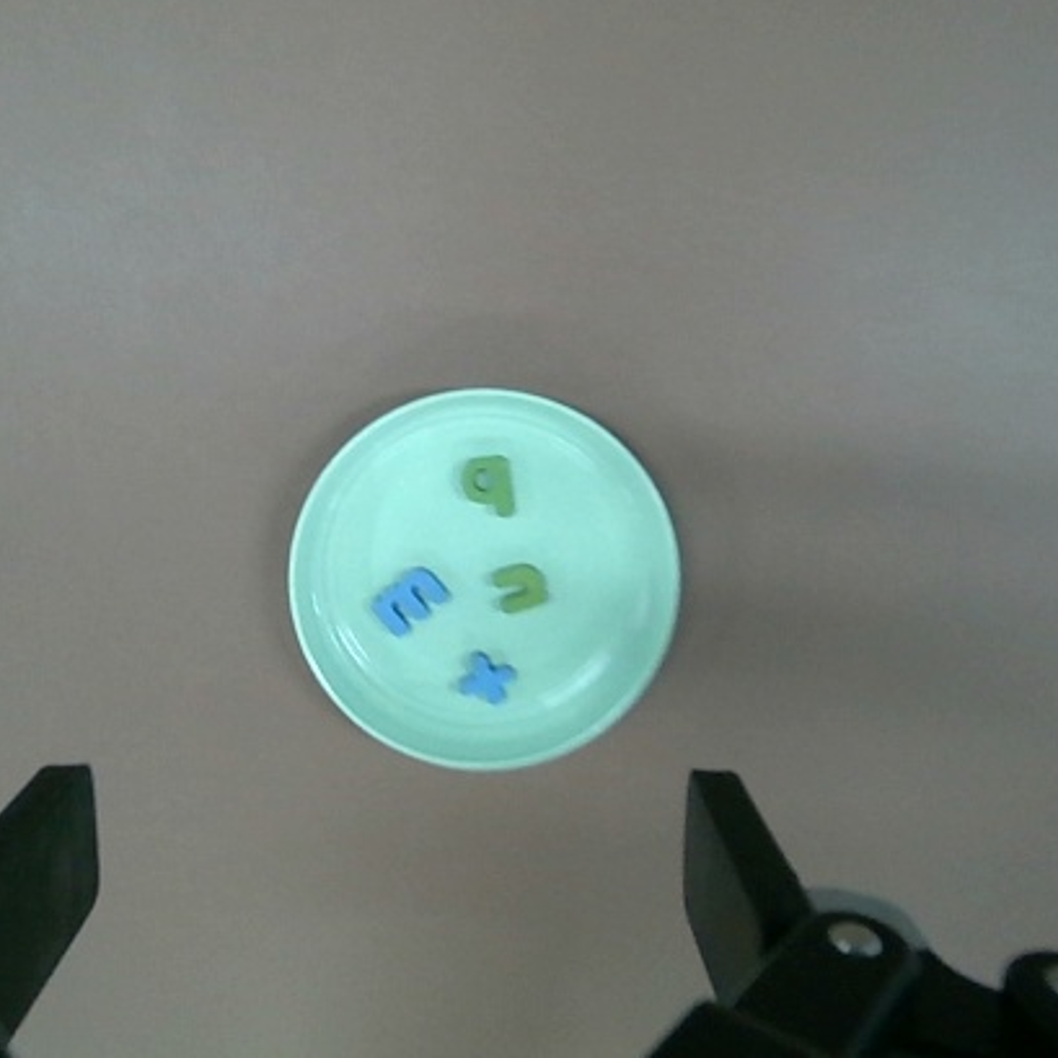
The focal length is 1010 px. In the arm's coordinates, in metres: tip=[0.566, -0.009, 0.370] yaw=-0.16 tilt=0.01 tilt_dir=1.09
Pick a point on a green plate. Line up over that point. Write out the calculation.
Green plate: pixel (487, 578)
Where the gripper would land: (432, 514)
Gap right in the image ≈ 0.029 m
Gap up in the image ≈ -0.035 m
Image right, in the arm's axes = (cos(yaw), sin(yaw)) = (cos(-0.16), sin(-0.16)) = (0.987, -0.159)
Image up, in the arm's axes = (-sin(yaw), cos(yaw)) = (0.159, 0.987)
Move = gap right × image right + gap up × image up = 0.029 × (0.987, -0.159) + (-0.035) × (0.159, 0.987) = (0.023, -0.039) m
Target = tip + move = (0.566, -0.009) + (0.023, -0.039) = (0.589, -0.048) m
Length of the move = √(0.023² + (-0.039)²) = 0.045 m
Lined up before moving (within 0.02 m)? 0.045 ≥ 0.02, so no
